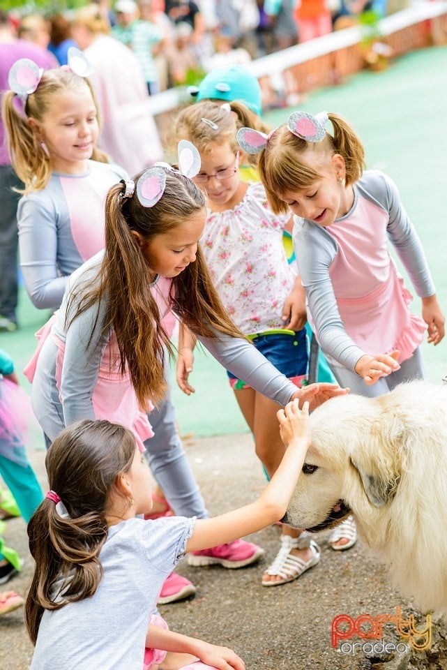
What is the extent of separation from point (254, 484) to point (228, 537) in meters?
1.77

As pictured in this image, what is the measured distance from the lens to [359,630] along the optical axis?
2750 mm

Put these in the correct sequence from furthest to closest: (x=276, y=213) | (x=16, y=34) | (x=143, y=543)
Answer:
1. (x=16, y=34)
2. (x=276, y=213)
3. (x=143, y=543)

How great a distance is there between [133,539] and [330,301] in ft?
3.69

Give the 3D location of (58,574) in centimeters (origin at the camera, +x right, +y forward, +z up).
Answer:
(-44, 214, -64)

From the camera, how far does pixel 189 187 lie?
245cm

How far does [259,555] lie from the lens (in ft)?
11.1

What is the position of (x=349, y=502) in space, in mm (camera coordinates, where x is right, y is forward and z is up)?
(382, 2424, -511)

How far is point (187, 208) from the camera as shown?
2400 millimetres

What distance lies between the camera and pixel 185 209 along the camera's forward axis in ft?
7.86

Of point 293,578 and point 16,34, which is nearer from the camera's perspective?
point 293,578

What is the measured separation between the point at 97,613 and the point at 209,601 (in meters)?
1.21

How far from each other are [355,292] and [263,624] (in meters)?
1.29

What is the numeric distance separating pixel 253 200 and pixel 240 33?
13.1 meters

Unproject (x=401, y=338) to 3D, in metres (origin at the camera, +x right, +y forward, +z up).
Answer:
(0.68, 3.06, -0.01)

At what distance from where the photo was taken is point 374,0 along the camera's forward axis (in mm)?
16312

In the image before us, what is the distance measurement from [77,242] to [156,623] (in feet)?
4.93

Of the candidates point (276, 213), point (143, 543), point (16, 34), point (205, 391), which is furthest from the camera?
point (16, 34)

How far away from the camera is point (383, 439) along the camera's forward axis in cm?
235

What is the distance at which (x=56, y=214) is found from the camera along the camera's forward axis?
3168mm

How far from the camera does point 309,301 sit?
285 cm

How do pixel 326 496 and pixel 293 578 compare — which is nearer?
pixel 326 496

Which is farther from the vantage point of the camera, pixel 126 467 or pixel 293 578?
pixel 293 578
